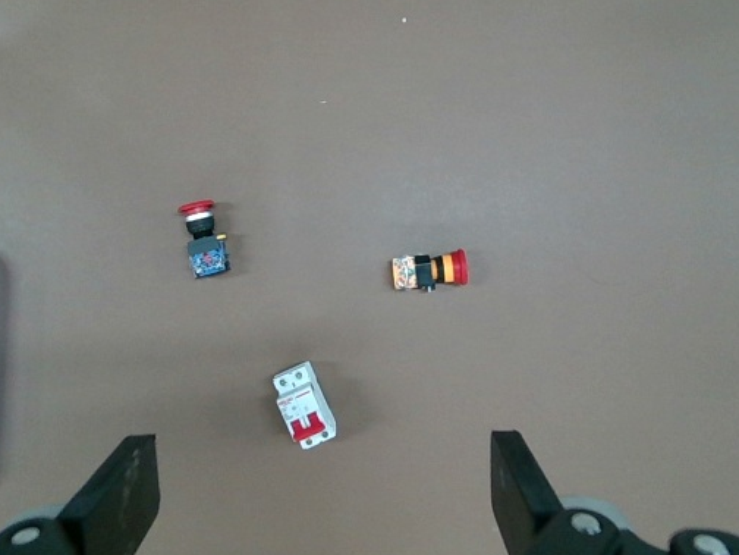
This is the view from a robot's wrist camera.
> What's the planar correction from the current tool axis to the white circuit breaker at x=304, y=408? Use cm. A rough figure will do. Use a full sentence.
In the gripper's frame, pointing the fingers straight at the white circuit breaker at x=304, y=408 calls for a shift of 4 centimeters left and 15 centimeters down.
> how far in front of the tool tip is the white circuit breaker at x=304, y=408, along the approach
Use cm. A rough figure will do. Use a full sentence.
Ignoring sideways offset, the white circuit breaker at x=304, y=408 is ahead of the fingertips along the gripper's axis by 37 centimeters.
